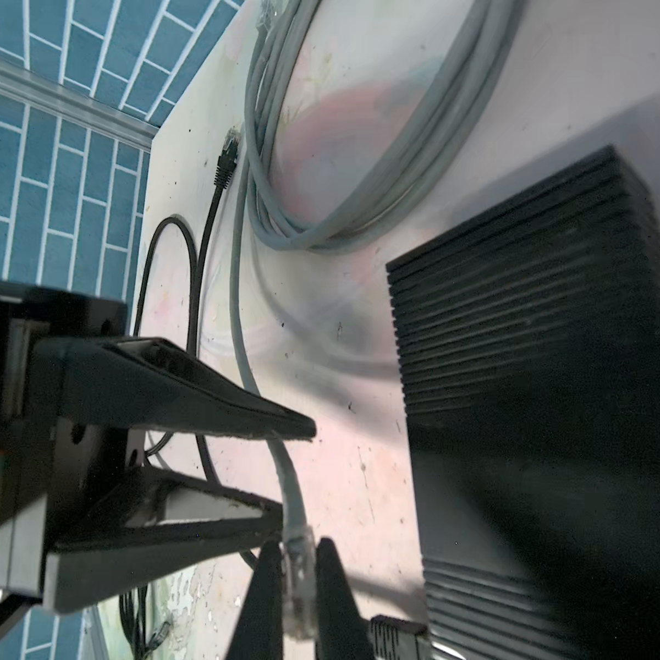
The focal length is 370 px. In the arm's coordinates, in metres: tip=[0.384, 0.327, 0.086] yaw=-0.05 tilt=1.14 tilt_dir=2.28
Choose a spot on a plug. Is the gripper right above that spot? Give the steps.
Plug: pixel (297, 595)
Where the gripper would land: (399, 536)
Error right in the picture ≈ 0.012 m, after correcting for the viewing angle (in raw pixels, the point is left of the landing spot)
Error up in the picture ≈ -0.004 m
Picture right, in the arm's axes = (cos(yaw), sin(yaw)) = (cos(-0.05), sin(-0.05)) = (0.999, -0.050)
Picture up, in the arm's axes = (-sin(yaw), cos(yaw)) = (0.050, 0.999)
Move = error right × picture right + error up × picture up = 0.012 × (0.999, -0.050) + (-0.004) × (0.050, 0.999) = (0.012, -0.005) m
Goal = tip + move = (0.384, 0.327) + (0.012, -0.005) = (0.396, 0.322) m
Length of the move = √(0.012² + (-0.005)²) = 0.013 m
Lined up (within 0.02 m)? 0.013 < 0.02, so yes
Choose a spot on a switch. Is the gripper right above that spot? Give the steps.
Switch: pixel (559, 372)
Where the gripper would land: (399, 536)
Error right in the picture ≈ 0.051 m
Error up in the picture ≈ 0.041 m
Picture right, in the arm's axes = (cos(yaw), sin(yaw)) = (cos(-0.05), sin(-0.05)) = (0.999, -0.050)
Picture up, in the arm's axes = (-sin(yaw), cos(yaw)) = (0.050, 0.999)
Move = error right × picture right + error up × picture up = 0.051 × (0.999, -0.050) + 0.041 × (0.050, 0.999) = (0.053, 0.038) m
Goal = tip + move = (0.384, 0.327) + (0.053, 0.038) = (0.437, 0.365) m
Length of the move = √(0.053² + 0.038²) = 0.065 m
Lined up (within 0.02 m)? 0.065 ≥ 0.02, so no
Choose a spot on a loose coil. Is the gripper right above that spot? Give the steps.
Loose coil: pixel (328, 171)
Where the gripper would land: (399, 536)
Error right in the picture ≈ -0.051 m
Error up in the picture ≈ 0.166 m
Picture right, in the arm's axes = (cos(yaw), sin(yaw)) = (cos(-0.05), sin(-0.05)) = (0.999, -0.050)
Picture up, in the arm's axes = (-sin(yaw), cos(yaw)) = (0.050, 0.999)
Move = error right × picture right + error up × picture up = -0.051 × (0.999, -0.050) + 0.166 × (0.050, 0.999) = (-0.043, 0.168) m
Goal = tip + move = (0.384, 0.327) + (-0.043, 0.168) = (0.341, 0.495) m
Length of the move = √((-0.043)² + 0.168²) = 0.173 m
Lined up (within 0.02 m)? 0.173 ≥ 0.02, so no
